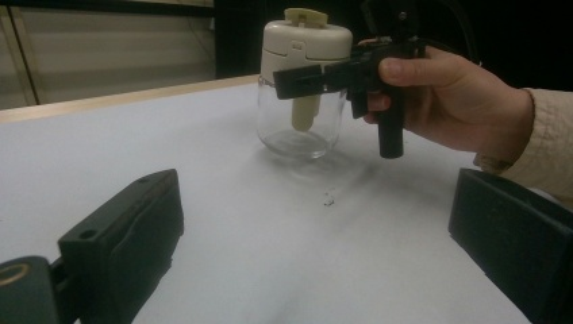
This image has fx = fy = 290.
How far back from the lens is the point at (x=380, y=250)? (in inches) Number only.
9
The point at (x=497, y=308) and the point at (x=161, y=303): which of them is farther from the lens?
point at (x=497, y=308)
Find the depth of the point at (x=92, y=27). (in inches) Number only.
50
